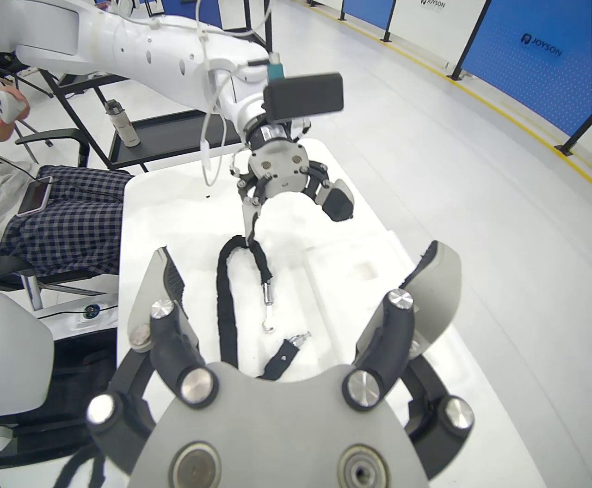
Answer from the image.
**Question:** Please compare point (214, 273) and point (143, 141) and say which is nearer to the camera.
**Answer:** Point (214, 273)

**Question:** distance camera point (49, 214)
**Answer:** About 0.563 meters

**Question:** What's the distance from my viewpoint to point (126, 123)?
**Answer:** About 0.957 meters

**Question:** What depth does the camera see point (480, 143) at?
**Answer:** About 1.737 meters

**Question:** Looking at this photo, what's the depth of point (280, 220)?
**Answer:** About 0.538 meters

